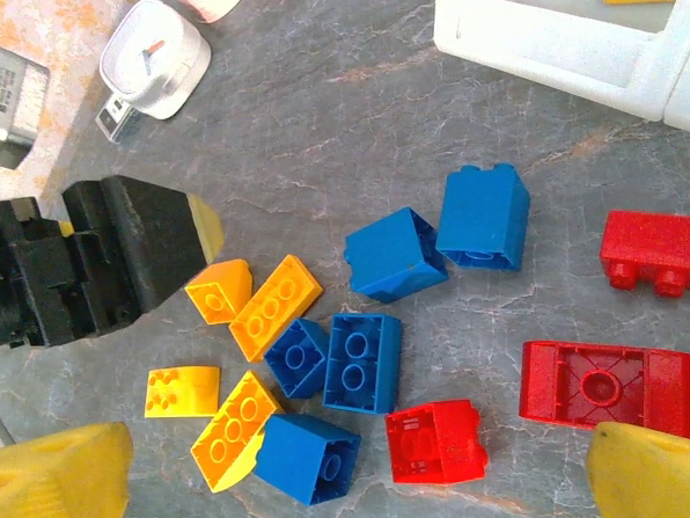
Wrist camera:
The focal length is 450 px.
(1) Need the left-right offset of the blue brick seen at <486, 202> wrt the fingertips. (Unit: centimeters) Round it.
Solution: Maybe 6 centimeters to the right.
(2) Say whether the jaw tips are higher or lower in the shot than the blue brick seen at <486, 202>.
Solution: The jaw tips are lower in the shot.
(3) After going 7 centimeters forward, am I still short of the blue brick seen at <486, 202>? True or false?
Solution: true
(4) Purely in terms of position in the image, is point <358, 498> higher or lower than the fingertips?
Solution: In the image, point <358, 498> appears lower than the fingertips.
